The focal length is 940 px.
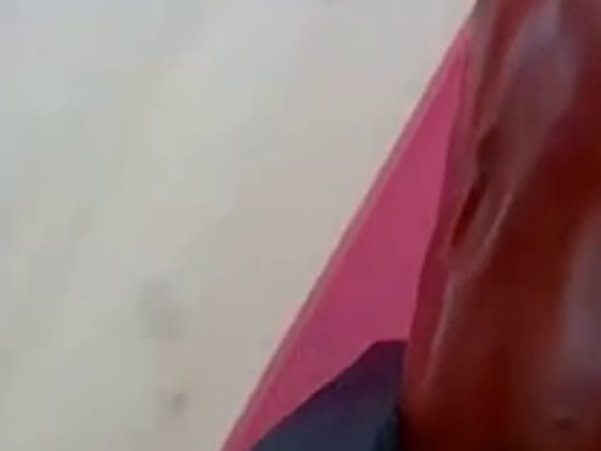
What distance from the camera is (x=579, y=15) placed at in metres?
0.081

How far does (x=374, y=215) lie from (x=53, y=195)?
56 millimetres

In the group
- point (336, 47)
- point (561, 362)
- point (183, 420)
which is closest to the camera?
point (561, 362)

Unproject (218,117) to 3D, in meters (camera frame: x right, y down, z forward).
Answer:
(-0.014, -0.020, 0.173)

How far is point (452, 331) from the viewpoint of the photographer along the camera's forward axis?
0.079 m

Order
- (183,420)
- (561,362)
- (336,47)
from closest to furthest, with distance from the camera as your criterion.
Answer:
1. (561,362)
2. (183,420)
3. (336,47)

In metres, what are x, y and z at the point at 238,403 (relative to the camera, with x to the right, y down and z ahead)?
(-0.010, 0.029, 0.155)

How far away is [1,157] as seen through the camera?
0.172 metres

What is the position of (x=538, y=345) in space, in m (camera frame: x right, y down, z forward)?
(0.020, 0.010, 0.076)

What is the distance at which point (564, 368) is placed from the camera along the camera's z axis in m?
0.075

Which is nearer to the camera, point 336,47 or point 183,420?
point 183,420

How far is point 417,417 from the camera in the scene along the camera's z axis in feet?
0.267

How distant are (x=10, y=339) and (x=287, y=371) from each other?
1.82 inches

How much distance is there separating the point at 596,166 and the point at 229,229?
96mm

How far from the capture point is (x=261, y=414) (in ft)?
0.507

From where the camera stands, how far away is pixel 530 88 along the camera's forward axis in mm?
80

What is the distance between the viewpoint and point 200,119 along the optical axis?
173 mm

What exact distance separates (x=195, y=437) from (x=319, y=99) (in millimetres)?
64

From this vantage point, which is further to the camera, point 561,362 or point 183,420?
point 183,420

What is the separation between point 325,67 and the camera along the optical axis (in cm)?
17.5

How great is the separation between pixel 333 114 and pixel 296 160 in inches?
0.45

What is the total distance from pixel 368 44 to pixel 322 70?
0.41 inches
